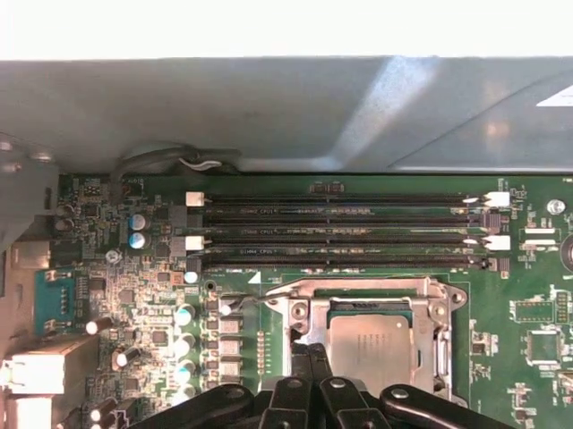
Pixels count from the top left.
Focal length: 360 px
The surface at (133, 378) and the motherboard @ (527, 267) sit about 21.1 cm from each other.
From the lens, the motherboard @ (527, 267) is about 18.1 cm away.
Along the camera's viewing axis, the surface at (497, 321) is 18.0 cm out.
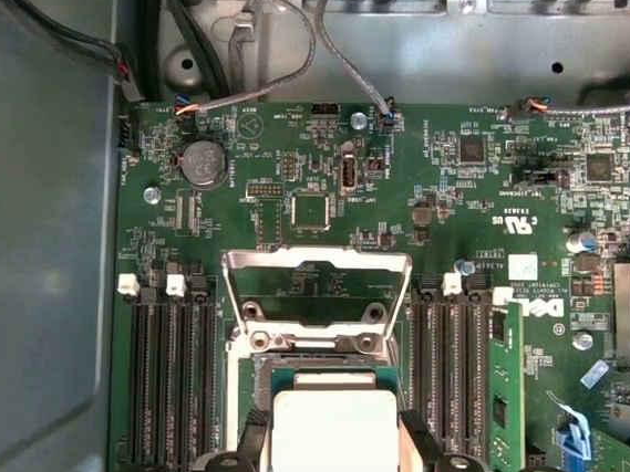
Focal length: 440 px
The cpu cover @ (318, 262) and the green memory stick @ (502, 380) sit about 9.0 cm from each other.
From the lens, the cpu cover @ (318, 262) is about 19.8 cm away.
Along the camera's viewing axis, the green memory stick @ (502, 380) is 17.6 cm out.
